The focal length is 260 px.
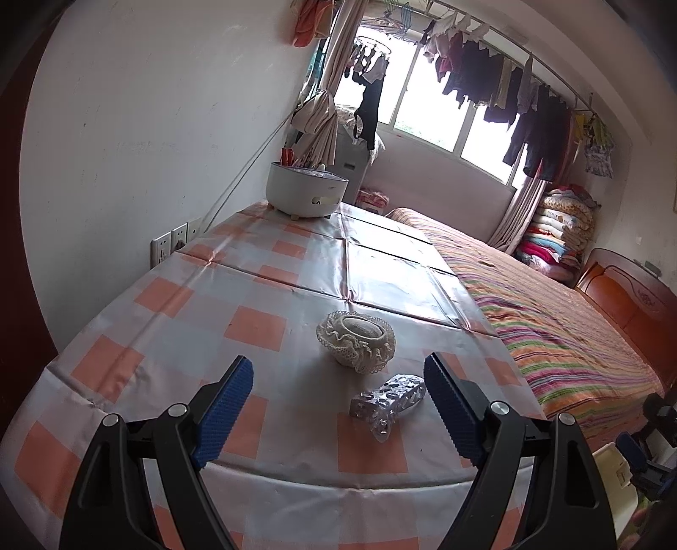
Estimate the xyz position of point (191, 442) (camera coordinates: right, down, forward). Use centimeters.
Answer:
(-4.7, 5.0, 6.2)

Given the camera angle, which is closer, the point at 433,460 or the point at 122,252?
the point at 433,460

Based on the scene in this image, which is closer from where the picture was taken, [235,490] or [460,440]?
[460,440]

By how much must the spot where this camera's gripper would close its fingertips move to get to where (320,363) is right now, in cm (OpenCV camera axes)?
(-1.7, 3.8, 10.9)

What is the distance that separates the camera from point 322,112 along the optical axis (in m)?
1.34

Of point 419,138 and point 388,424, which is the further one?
point 419,138

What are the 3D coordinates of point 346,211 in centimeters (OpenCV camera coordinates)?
(2.8, -25.4, 84.9)

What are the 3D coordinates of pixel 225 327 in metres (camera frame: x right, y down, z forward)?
(-0.111, 0.040, 0.237)

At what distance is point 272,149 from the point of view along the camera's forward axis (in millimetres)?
1209

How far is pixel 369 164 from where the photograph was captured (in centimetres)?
187.9

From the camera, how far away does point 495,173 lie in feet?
7.74

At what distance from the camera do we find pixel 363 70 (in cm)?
130.6

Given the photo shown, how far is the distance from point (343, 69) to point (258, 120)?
896 millimetres

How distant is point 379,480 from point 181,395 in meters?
0.16

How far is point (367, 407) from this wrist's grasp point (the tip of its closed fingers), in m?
0.09

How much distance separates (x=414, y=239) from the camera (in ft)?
2.68

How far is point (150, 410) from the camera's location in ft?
0.44

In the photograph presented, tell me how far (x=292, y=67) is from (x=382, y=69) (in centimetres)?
78.0

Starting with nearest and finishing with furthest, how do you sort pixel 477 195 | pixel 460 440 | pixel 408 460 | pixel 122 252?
pixel 460 440
pixel 408 460
pixel 122 252
pixel 477 195

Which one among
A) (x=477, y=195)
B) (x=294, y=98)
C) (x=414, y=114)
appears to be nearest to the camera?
(x=294, y=98)

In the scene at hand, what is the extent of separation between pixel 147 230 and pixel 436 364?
64.6 centimetres

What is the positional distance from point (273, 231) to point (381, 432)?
0.43 metres

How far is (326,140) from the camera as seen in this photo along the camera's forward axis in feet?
4.94

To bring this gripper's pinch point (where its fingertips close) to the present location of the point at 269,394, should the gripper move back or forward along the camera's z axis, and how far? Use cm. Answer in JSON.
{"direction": "forward", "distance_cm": 6.0}

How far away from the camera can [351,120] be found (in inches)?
63.07

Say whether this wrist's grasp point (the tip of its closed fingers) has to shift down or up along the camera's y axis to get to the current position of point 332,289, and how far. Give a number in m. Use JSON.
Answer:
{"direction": "up", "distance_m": 0.032}

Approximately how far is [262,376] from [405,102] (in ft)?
9.18
